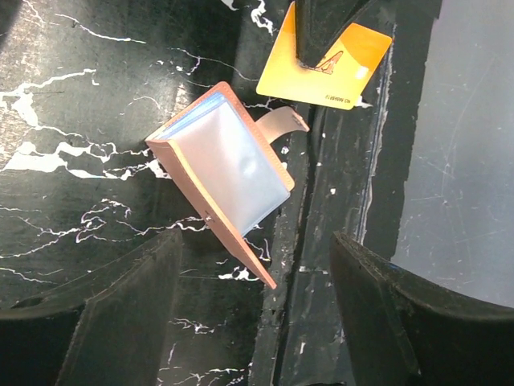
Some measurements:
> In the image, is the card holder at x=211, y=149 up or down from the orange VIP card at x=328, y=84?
down
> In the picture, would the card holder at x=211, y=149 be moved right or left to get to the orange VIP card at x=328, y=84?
right
